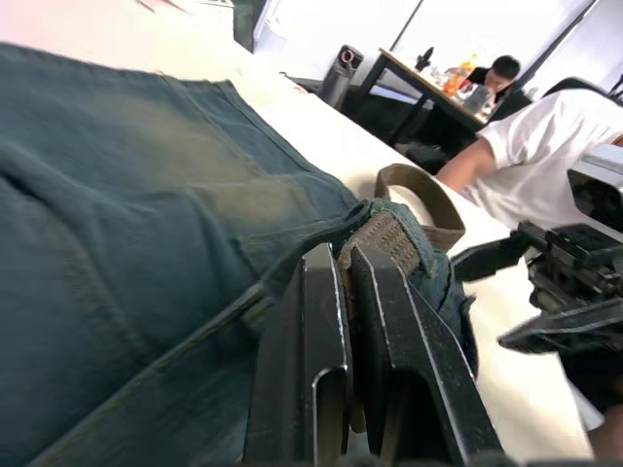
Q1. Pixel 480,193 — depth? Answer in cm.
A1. 97.5

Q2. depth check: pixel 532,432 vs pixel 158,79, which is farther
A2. pixel 158,79

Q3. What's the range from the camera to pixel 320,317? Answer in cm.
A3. 6.6

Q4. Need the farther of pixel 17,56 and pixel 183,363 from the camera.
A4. pixel 17,56

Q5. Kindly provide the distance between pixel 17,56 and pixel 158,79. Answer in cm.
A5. 11.1

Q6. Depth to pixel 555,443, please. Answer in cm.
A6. 25.9

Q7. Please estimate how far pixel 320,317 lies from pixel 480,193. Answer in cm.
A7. 101.4

